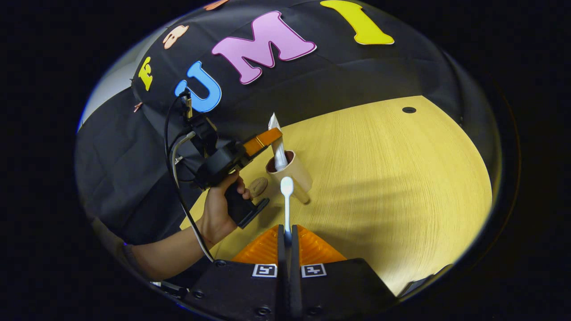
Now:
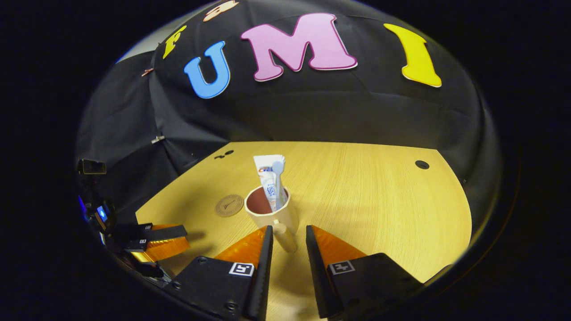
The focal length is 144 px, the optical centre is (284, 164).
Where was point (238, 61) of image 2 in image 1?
[221, 73]
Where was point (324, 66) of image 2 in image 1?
[292, 56]
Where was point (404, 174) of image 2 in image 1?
[393, 122]
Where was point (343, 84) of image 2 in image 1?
[313, 65]
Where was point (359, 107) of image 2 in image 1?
[334, 79]
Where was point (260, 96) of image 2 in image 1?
[252, 95]
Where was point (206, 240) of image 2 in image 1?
hidden
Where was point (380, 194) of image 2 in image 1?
[375, 142]
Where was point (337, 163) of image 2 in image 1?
[335, 129]
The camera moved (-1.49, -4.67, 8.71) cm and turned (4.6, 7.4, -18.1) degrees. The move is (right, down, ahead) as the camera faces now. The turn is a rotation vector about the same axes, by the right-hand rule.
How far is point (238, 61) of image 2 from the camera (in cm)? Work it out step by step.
Match in image 1: (221, 73)
Lens distortion: too large to triangulate
Depth ~ 38.0 cm
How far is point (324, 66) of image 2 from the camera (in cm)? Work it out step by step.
Match in image 1: (292, 56)
Lens distortion: too large to triangulate
Depth ~ 32.3 cm
